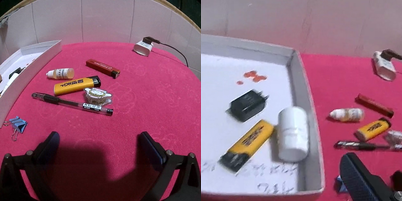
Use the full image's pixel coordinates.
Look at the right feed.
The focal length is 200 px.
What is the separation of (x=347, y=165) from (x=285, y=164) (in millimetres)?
121

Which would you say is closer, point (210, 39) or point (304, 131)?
point (304, 131)

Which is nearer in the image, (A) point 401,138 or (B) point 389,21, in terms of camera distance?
(A) point 401,138

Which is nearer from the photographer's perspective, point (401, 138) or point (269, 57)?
point (401, 138)

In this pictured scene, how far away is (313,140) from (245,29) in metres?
0.29

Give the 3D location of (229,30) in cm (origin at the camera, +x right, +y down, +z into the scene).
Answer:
(-14.4, -14.7, 37.7)

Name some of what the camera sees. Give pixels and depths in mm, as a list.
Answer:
- shallow white cardboard tray (313, 117): 240 mm
- white plastic bottle (292, 134): 215 mm
- black charger block (246, 104): 250 mm
- yellow-and-black lighter (248, 146): 207 mm

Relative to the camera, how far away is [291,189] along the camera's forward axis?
0.640 feet

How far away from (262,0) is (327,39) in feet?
0.64

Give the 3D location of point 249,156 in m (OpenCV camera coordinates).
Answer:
(-0.054, 0.060, 0.202)

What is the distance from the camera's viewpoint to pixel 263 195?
0.15 meters

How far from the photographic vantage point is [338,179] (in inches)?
8.71

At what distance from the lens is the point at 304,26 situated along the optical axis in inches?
17.55

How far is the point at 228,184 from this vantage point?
0.18 meters

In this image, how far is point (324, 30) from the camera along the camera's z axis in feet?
1.55

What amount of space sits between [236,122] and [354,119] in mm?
180

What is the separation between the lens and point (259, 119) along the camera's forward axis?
263mm

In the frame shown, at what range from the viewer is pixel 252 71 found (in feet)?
1.16
